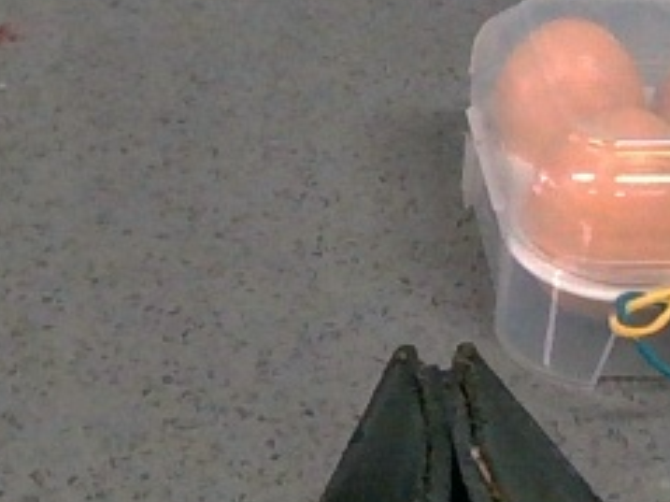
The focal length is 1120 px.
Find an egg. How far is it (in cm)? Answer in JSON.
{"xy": [573, 71], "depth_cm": 28.8}
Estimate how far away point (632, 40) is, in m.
0.304
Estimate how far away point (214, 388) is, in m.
0.263
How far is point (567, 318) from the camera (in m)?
0.260
